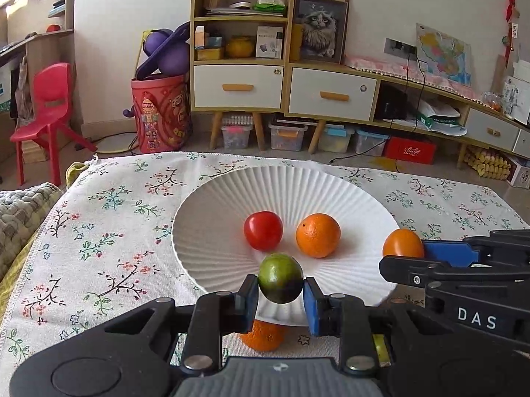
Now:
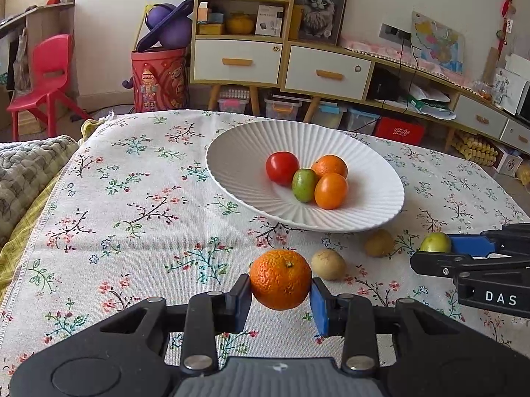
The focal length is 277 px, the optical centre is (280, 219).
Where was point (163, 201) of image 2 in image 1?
[134, 270]
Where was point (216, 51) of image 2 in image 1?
[215, 77]
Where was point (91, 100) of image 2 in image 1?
[94, 128]
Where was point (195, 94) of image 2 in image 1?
[198, 121]
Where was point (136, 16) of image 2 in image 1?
[134, 42]
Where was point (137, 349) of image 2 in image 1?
on the gripper
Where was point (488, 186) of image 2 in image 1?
[505, 217]
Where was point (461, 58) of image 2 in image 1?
[469, 69]
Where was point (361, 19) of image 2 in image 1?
[364, 34]
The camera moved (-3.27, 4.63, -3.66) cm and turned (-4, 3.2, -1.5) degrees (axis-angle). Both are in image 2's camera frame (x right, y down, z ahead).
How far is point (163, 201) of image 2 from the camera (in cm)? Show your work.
Match in image 1: (134, 270)
Lens distortion: too large to triangulate
Depth: about 25.8 cm
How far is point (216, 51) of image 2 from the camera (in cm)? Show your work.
Match in image 1: (215, 77)
Lens distortion: too large to triangulate
Depth: about 94.4 cm
